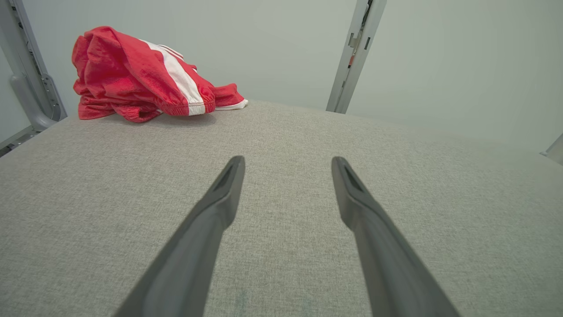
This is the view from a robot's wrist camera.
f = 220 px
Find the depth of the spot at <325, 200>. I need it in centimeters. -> 23.8
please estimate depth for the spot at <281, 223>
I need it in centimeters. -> 20.7
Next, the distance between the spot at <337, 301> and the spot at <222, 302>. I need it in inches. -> 3.5
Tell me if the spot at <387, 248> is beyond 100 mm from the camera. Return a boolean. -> false
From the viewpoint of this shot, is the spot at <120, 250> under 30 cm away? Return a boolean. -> true
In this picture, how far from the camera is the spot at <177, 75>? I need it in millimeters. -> 294
